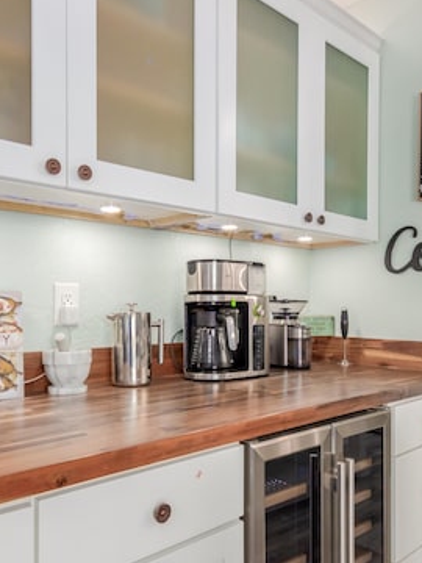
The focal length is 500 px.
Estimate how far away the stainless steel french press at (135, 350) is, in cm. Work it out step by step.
Endpoints: (134, 304), (139, 387)
True span: about 26.4 cm
Span in pixels = sqrt((139 - 134)^2 + (387 - 304)^2) = 83 px
Depth = focal length * true span / span in pixels = 500 * 26.4 / 83 = 159.0 cm
